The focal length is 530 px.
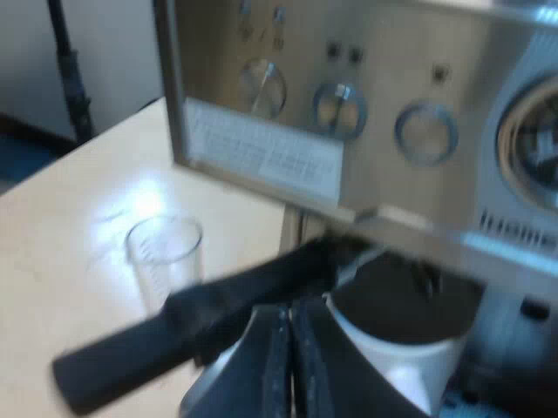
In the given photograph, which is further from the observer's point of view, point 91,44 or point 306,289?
point 91,44

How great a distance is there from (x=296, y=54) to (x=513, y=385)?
0.276 meters

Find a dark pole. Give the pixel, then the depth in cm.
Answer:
[71, 70], 127.1 cm

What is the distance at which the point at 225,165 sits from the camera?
21.7cm

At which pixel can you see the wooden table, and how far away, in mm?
[79, 217], 560 mm

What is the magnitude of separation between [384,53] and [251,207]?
42.3 centimetres

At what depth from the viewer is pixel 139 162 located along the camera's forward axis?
0.641 meters

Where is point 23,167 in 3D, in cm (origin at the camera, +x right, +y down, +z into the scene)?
(-95.2, -18.4, 193.9)

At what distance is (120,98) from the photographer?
1.654 meters

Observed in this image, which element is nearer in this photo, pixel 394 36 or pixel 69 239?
pixel 394 36

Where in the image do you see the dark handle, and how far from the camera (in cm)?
(200, 331), 20.3 cm

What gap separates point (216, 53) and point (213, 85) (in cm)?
1.3

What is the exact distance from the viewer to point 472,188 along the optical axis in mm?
169

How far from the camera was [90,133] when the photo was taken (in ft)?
4.585

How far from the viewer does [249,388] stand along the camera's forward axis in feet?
0.261

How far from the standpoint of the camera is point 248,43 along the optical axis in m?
0.181

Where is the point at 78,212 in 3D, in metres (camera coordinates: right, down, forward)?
(-0.220, -0.006, 0.565)

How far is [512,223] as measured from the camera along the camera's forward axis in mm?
169

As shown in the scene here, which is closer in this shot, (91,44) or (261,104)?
(261,104)

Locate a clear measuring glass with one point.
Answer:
(164, 253)

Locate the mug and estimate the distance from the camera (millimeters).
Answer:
(392, 357), 255 millimeters

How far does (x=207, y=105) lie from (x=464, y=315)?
6.58 inches
